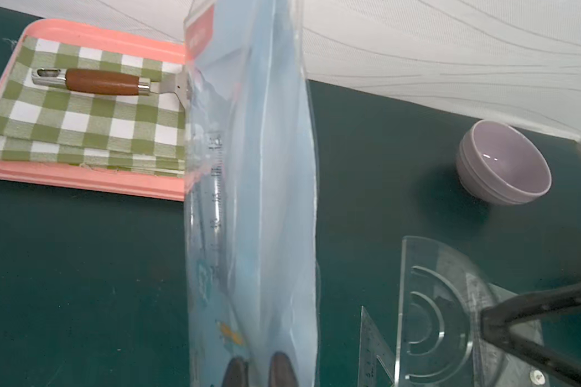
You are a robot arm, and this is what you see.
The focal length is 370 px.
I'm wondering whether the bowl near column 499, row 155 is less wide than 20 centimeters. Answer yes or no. Yes.
